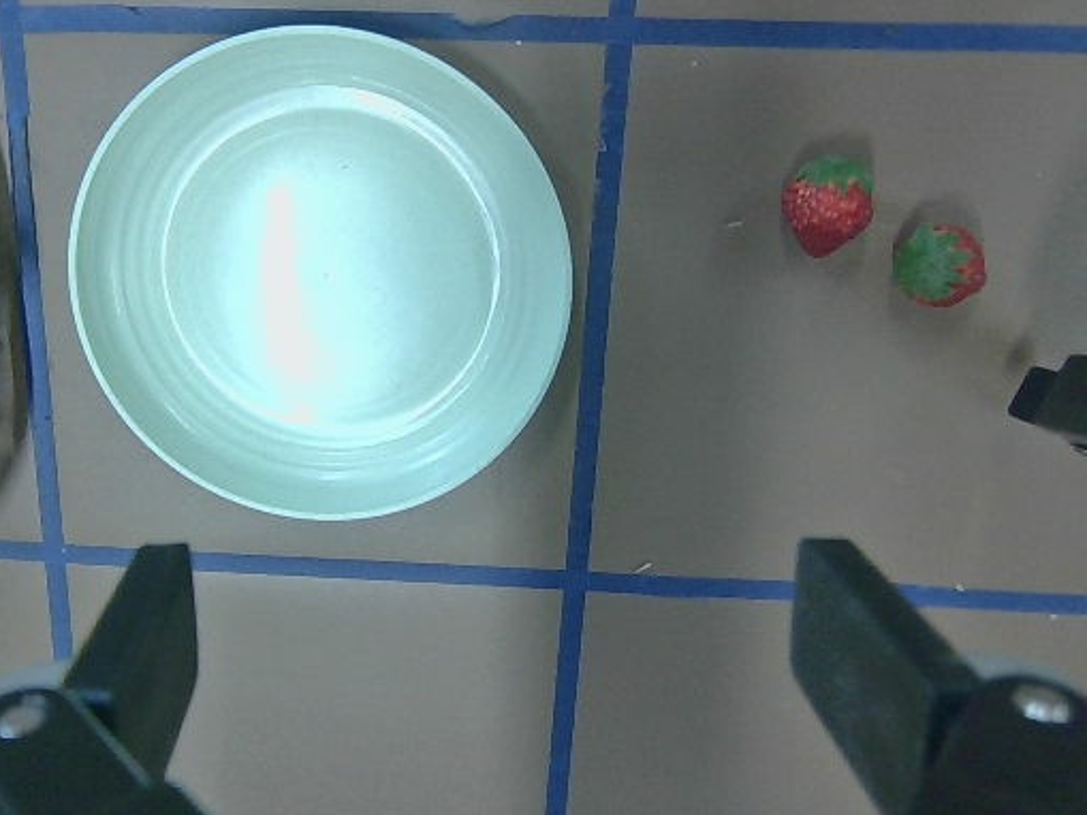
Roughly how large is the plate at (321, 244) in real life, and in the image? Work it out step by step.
Real size ≈ 19.6 cm
Edges: (69, 273), (571, 273)
Apparent size = 571 - 69 = 502 px
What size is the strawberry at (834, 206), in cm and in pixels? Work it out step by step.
Real size ≈ 3.1 cm
Edges: (807, 165), (854, 236)
Apparent size = √((854 - 807)² + (236 - 165)²) = 85 px
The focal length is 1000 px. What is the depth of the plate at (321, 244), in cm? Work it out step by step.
Depth = focal length × real size / apparent size = 1000 × 19.6 / 502 = 39.0 cm
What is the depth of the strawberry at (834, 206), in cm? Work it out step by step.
Depth = focal length × real size / apparent size = 1000 × 3.1 / 85 = 36.5 cm
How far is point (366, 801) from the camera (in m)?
0.489
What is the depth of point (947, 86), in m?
0.377
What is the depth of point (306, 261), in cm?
40.5
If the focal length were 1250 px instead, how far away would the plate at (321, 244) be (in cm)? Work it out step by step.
Depth = focal length × real size / apparent size = 1250 × 19.6 / 502 = 48.8 cm
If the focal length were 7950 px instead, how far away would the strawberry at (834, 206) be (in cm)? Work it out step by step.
Depth = focal length × real size / apparent size = 7950 × 3.1 / 85 = 289.9 cm
